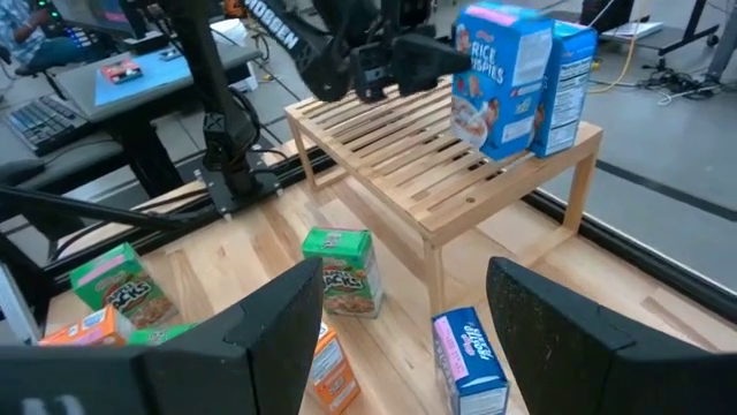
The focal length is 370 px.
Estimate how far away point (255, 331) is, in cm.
6.2
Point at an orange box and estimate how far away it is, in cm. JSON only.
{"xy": [104, 327], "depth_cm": 38.4}
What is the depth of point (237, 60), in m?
1.035
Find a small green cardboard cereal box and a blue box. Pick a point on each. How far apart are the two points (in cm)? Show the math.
Small green cardboard cereal box: at (111, 281), depth ≈ 46.4 cm
Blue box: at (559, 111), depth ≈ 36.5 cm
Difference across the image ≈ 54.7 cm
Depth difference = 46.4 - 36.5 = 9.9 cm
Straight-line distance = sqrt(difference across the image^2 + depth difference^2) = sqrt(54.7^2 + 9.9^2) = 55.6 cm
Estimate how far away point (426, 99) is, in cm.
56.2
